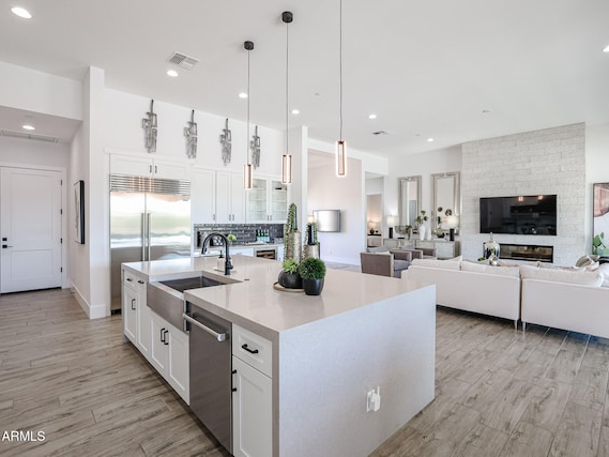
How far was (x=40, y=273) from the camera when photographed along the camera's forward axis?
20.4 ft

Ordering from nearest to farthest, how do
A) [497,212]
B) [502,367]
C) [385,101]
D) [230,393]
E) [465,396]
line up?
[230,393]
[465,396]
[502,367]
[385,101]
[497,212]

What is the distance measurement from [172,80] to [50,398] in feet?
13.3

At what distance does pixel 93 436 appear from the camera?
2060mm

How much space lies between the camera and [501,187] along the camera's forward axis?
7685 millimetres

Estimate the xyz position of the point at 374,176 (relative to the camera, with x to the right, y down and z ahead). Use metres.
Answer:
(2.27, -1.70, 10.38)

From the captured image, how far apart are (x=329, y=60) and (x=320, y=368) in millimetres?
3764

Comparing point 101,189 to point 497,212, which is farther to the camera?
point 497,212

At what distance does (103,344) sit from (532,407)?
4037 millimetres

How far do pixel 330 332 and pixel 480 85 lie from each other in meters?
4.84

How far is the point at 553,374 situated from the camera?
9.33 feet

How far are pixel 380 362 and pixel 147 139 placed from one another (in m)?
5.13

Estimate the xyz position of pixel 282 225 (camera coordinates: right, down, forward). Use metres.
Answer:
(-0.51, -0.07, 7.41)

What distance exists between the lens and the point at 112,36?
3.57m

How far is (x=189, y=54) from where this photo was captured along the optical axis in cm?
393

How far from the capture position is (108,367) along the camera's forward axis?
298cm

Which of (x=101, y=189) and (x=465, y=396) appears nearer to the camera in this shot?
(x=465, y=396)

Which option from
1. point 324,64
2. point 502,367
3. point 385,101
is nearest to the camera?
point 502,367

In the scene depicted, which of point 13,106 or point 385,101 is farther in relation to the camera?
point 385,101

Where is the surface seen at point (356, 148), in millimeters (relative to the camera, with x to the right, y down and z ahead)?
(1496, -2271, 9074)

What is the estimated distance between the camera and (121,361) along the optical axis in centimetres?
311

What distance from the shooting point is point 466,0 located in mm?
2915

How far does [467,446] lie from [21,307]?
240 inches
